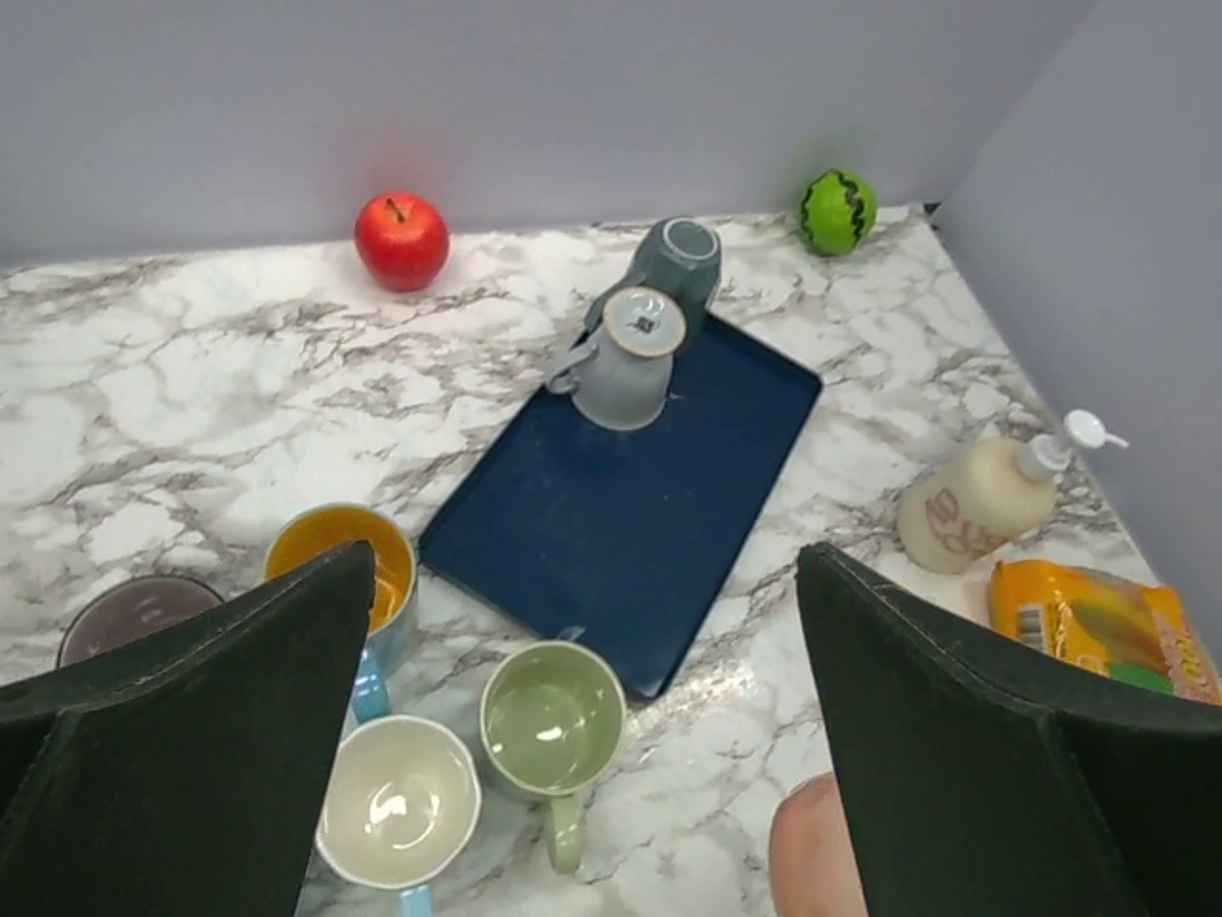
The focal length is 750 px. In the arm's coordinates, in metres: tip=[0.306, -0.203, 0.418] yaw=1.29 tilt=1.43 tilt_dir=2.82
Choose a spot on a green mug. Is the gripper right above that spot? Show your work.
Green mug: pixel (554, 711)
Where the gripper would land: (473, 785)
Gap right in the picture ≈ 0.055 m
Gap up in the picture ≈ 0.061 m
Picture right, in the arm's axes = (cos(yaw), sin(yaw)) = (cos(1.29), sin(1.29)) = (0.277, 0.961)
Picture up, in the arm's axes = (-sin(yaw), cos(yaw)) = (-0.961, 0.277)
Move = gap right · picture right + gap up · picture up = 0.055 · (0.277, 0.961) + 0.061 · (-0.961, 0.277) = (-0.043, 0.070) m
Goal = tip + move = (0.306, -0.203) + (-0.043, 0.070) = (0.263, -0.133) m
Distance to move = √((-0.043)² + 0.070²) = 0.082 m
Lined up (within 0.02 m)? 0.082 ≥ 0.02, so no
